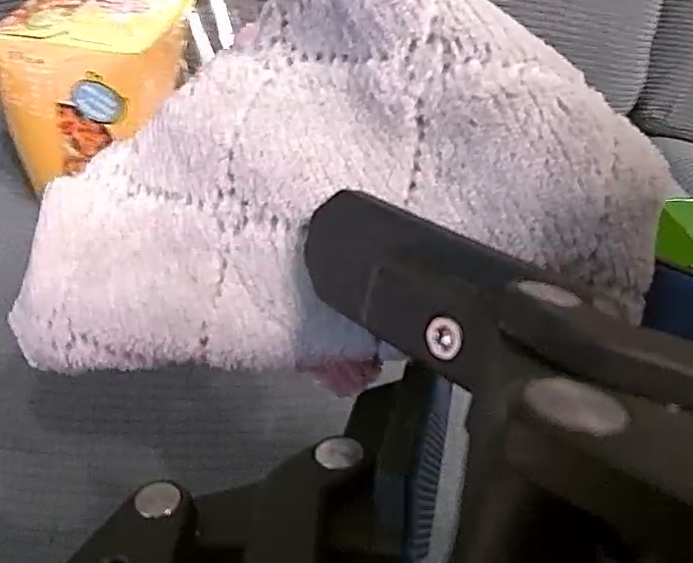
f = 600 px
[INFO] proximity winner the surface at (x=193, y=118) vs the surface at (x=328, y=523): surface at (x=328, y=523)
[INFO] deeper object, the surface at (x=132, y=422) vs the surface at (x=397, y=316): surface at (x=132, y=422)
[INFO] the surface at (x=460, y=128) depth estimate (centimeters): 9.3
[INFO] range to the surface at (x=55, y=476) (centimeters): 21.0
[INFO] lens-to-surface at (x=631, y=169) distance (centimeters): 9.2
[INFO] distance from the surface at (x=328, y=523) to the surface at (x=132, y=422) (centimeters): 18.5
